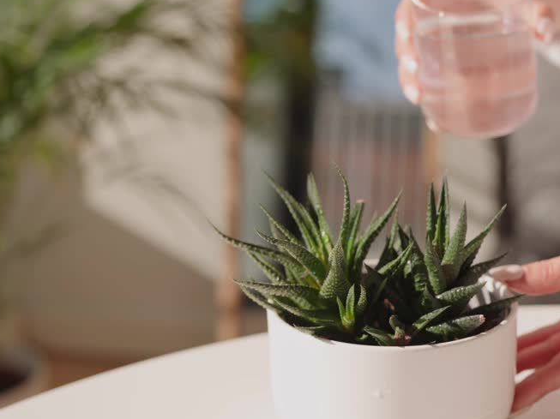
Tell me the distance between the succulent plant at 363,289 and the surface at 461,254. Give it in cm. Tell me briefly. It's about 7.3 cm.
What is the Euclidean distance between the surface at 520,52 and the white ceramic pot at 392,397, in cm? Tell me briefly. Straight line: 40.1 cm.
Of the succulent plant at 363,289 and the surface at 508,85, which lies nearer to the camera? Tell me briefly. the succulent plant at 363,289
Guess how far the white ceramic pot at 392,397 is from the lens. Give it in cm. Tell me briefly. Around 84.9 cm.
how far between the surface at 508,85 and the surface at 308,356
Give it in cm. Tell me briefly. They're about 39.4 cm apart.
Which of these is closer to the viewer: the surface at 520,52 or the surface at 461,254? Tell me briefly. Pretty sure it's the surface at 461,254.
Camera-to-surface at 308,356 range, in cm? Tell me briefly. Roughly 86.1 cm.
